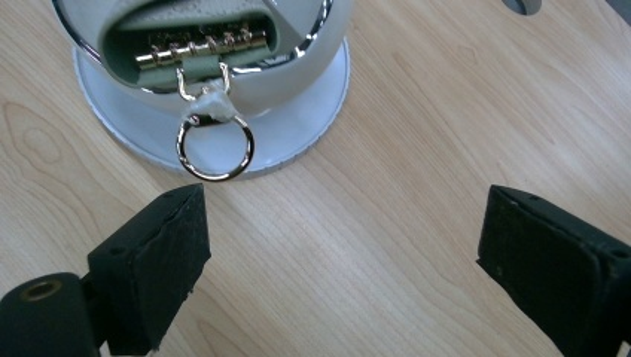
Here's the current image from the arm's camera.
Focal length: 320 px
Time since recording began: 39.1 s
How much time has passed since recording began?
39.1 seconds
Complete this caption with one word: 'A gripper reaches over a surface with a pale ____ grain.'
Wood
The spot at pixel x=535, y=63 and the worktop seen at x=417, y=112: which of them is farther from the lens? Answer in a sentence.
Out of the spot at pixel x=535, y=63 and the worktop seen at x=417, y=112, the one further from the camera is the spot at pixel x=535, y=63.
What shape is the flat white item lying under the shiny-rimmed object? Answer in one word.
Round
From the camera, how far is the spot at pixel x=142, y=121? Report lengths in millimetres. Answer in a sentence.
Looking through the camera, the spot at pixel x=142, y=121 is about 185 mm away.
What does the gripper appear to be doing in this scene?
It seems to be approaching the object with the metal ring, perhaps to grasp or pull it.
